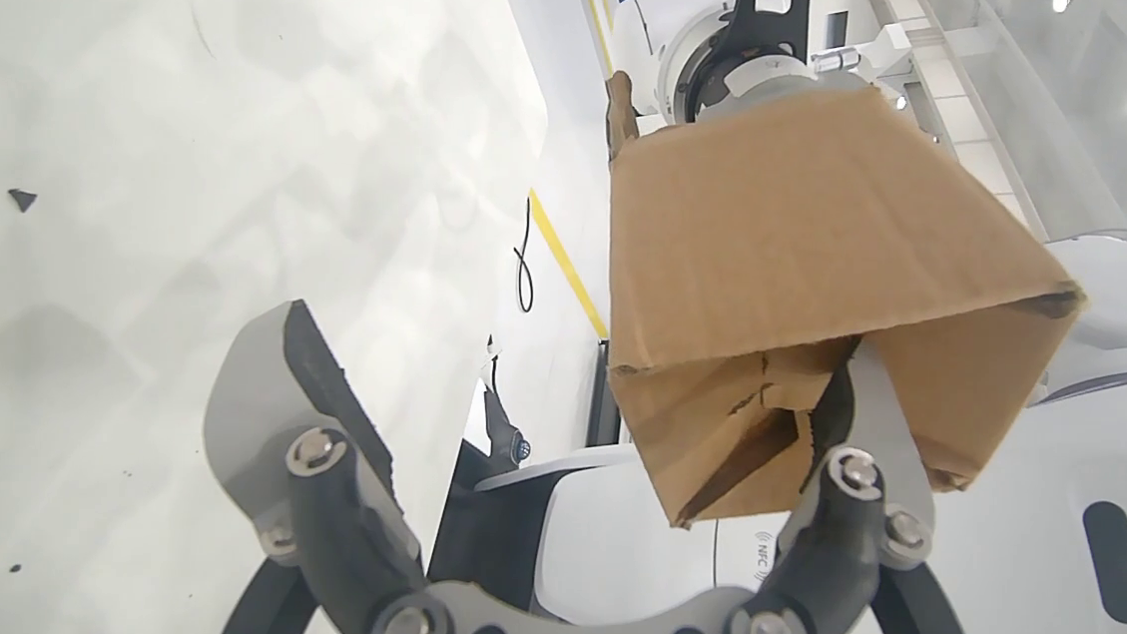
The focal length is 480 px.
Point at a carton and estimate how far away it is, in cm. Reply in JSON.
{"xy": [784, 230], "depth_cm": 10.1}
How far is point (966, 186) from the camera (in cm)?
9.3
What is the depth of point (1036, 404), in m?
0.354
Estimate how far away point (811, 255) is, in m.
0.094
